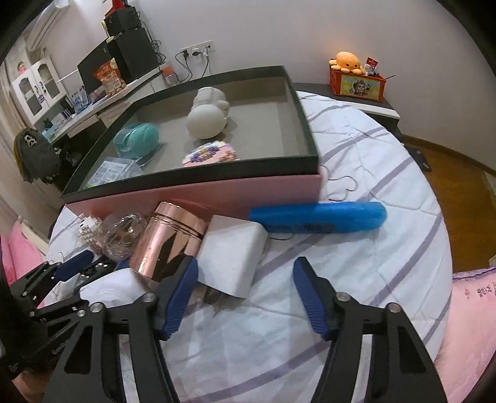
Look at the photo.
Q1. Trading the positions of the blue tube @ (319, 215) and the copper canister @ (169, 242), which of them, the blue tube @ (319, 215) or the copper canister @ (169, 242), moves to the left?
A1. the blue tube

Q2. Swinging the camera to the left, is the copper canister @ (169, 242) lost from view later or earlier than the middle of the current shot?
A2. later

Q3. After rotating the image 360 degrees, does the white charger block @ (234, 259) appear to the left of the blue tube @ (319, 215)?
A3. yes

